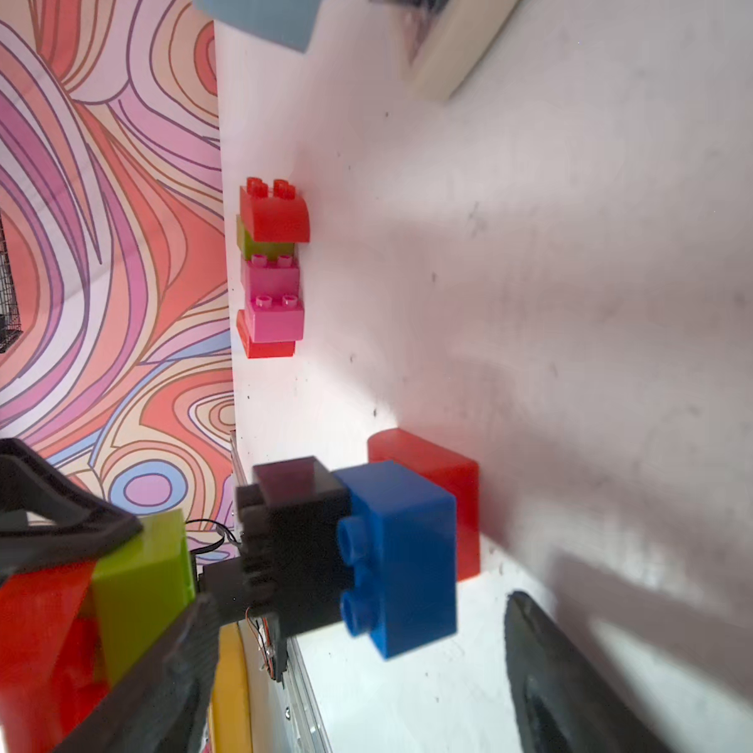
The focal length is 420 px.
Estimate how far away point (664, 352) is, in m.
0.070
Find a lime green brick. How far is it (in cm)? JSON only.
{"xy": [142, 584], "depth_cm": 10.1}
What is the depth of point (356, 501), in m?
0.102
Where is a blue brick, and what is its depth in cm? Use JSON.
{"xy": [398, 529], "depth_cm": 9.2}
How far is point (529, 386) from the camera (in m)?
0.099
